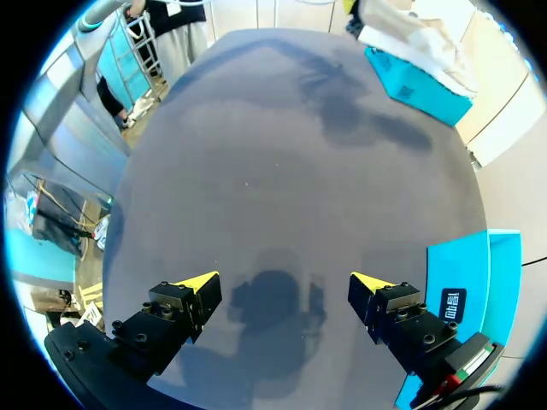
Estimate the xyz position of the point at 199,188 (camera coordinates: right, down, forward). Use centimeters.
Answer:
(-14.2, -3.6, 27.4)

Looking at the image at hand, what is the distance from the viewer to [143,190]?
0.270m

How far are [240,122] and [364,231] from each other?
300 mm

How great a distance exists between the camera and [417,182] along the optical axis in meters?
0.292

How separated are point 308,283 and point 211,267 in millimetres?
140

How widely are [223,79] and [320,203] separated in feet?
1.365

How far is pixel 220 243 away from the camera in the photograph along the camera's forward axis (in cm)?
24.9

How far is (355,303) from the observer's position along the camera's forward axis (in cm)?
10.0

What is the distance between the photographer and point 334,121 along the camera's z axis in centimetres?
32.5

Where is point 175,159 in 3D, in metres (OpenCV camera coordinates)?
(-0.211, -0.098, 0.290)

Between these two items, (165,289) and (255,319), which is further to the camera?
(255,319)

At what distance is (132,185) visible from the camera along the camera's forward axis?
0.890 feet

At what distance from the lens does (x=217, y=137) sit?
0.305 meters

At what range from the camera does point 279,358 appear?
199 millimetres

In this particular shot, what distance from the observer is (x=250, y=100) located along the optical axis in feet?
1.113

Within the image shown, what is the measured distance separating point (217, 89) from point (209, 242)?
14.68 inches

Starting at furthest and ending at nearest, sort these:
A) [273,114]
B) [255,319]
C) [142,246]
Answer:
[273,114]
[142,246]
[255,319]

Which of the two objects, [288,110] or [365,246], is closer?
[365,246]

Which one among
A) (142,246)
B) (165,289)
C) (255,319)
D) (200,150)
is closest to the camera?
(165,289)

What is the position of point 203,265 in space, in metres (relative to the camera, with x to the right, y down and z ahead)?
(-0.120, 0.081, 0.238)

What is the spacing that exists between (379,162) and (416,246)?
17.1cm

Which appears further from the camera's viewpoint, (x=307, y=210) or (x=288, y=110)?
(x=288, y=110)

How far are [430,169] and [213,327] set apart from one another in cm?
52.2
